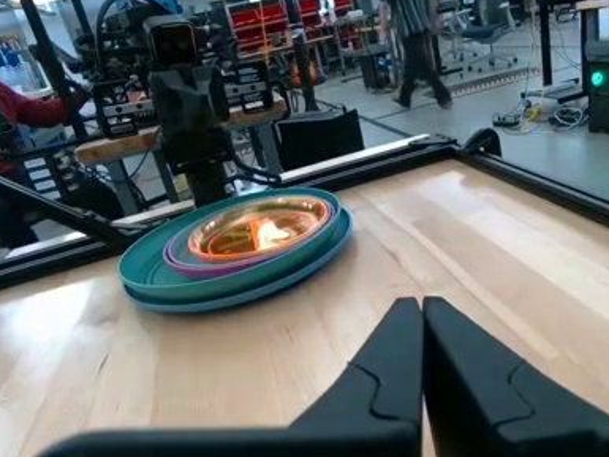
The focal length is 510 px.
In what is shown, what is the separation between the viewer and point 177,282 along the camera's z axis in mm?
562

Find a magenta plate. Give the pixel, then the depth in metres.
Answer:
[200,271], 0.518 metres

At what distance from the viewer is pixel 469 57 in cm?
488.2

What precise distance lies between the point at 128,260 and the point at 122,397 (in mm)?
204

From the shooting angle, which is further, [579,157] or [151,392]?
[579,157]

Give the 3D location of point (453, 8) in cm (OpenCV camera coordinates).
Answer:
(138.4, -204.1, 472.4)

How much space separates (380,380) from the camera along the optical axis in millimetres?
69

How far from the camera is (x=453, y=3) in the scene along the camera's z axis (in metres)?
4.71

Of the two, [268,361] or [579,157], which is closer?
[268,361]

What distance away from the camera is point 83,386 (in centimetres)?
45.2

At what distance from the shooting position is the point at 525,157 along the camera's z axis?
10.262 ft

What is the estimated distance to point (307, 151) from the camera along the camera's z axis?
2.60m

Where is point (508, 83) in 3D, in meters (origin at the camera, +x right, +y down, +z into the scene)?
(1.787, -1.275, 4.383)

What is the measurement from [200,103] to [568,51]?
451.2cm

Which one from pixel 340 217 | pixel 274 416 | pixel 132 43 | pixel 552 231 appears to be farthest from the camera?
pixel 132 43

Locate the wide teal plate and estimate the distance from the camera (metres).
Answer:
(152,288), 0.505 metres

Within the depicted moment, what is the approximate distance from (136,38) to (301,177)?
0.958 feet

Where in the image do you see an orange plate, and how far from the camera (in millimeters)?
(255,236), 609 millimeters

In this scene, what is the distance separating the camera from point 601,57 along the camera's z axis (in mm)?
3025

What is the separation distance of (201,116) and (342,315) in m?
0.26
